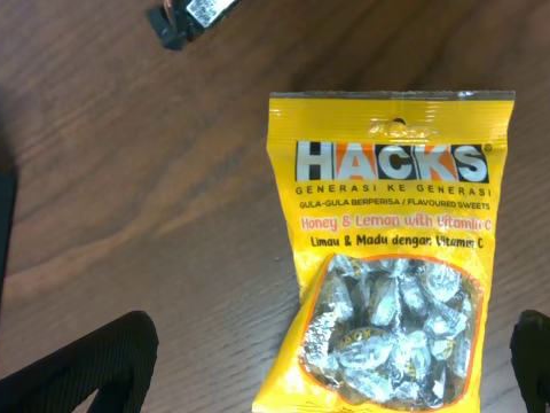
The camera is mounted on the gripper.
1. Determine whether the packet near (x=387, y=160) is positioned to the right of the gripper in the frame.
Yes.
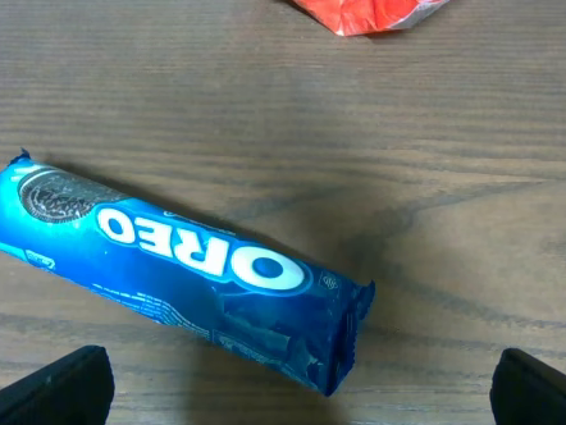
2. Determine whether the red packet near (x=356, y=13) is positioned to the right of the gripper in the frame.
Yes.
